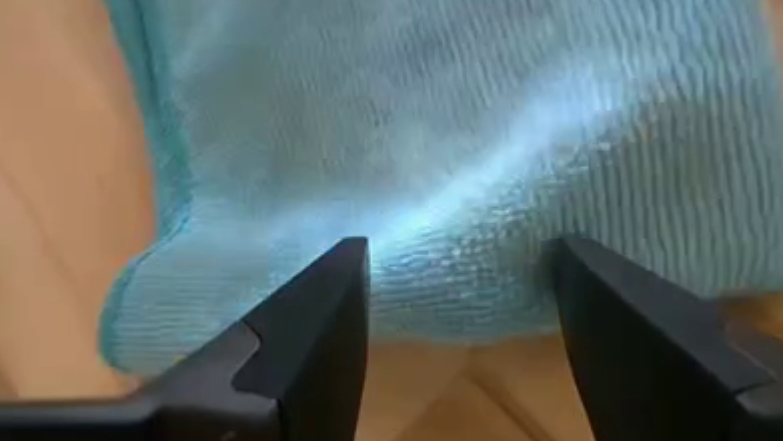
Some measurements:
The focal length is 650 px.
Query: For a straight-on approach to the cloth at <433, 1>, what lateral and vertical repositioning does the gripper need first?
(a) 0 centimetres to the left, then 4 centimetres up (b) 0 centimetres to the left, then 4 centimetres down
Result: (a) 0 centimetres to the left, then 4 centimetres up
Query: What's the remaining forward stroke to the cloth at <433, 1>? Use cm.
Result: 5 centimetres
